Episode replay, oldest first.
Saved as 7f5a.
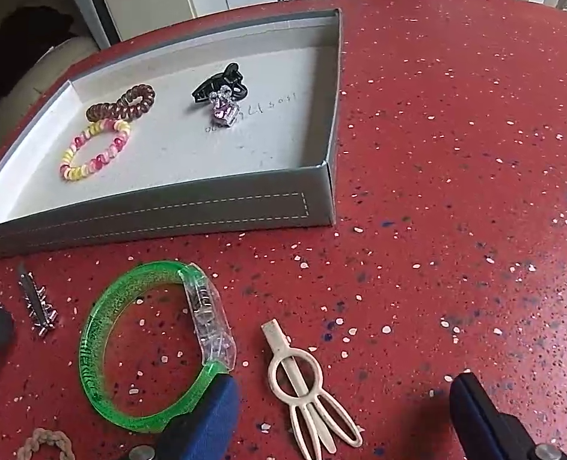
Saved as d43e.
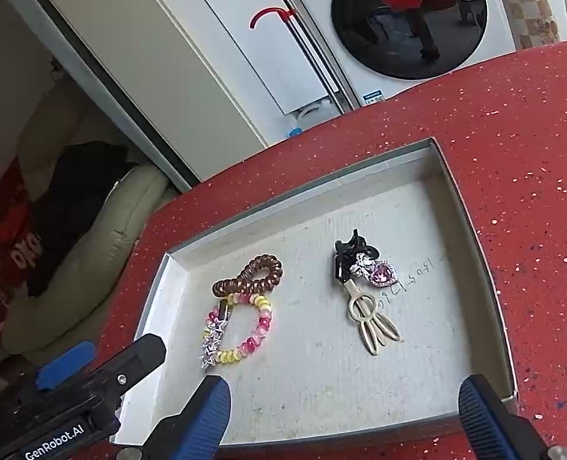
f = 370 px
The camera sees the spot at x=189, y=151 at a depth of 1.118 meters.
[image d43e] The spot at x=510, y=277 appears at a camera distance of 0.190 meters.
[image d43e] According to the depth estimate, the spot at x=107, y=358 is 0.403 meters from the camera.
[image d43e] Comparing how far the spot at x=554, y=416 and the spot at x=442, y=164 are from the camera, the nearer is the spot at x=554, y=416.
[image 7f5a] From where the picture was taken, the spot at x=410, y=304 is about 0.136 meters away.
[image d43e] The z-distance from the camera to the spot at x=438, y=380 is 0.171 meters.
